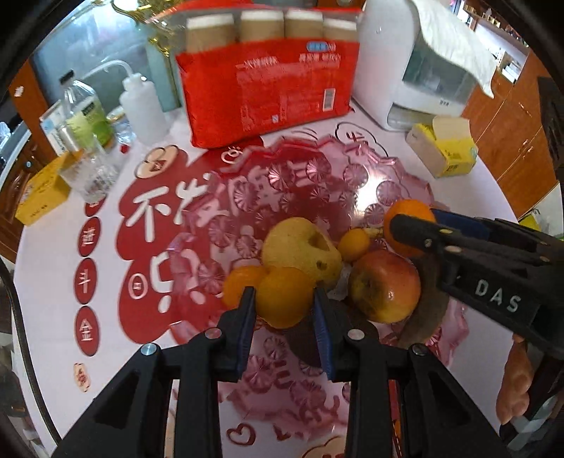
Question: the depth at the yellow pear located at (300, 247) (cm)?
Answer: The depth is 16.3 cm.

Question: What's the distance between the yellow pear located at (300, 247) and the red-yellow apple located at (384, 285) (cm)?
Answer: I'd say 7.5 cm.

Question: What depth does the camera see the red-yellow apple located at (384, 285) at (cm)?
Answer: 15.5 cm from the camera.

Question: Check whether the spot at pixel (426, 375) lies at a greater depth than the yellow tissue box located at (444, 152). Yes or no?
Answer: no

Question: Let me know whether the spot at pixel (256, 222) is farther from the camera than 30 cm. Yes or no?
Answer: no

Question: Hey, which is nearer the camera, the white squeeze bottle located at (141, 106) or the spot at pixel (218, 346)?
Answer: The spot at pixel (218, 346), by the look of it.

